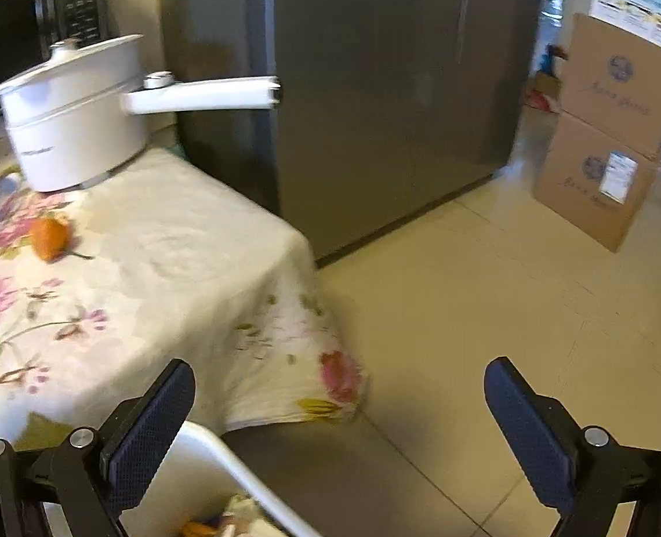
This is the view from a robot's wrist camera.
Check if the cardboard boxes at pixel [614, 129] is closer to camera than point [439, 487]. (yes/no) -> No.
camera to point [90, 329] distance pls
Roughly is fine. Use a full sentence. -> The distance from the camera to point [90, 329] is 22 cm.
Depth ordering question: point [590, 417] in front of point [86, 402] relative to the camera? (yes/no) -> No.
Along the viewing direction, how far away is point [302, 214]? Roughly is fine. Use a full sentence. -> By my estimate, point [302, 214] is 57 cm from the camera.
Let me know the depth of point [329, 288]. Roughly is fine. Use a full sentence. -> The camera sees point [329, 288] at a depth of 67 cm.
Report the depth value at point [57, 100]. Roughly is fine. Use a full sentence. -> By my estimate, point [57, 100] is 29 cm from the camera.
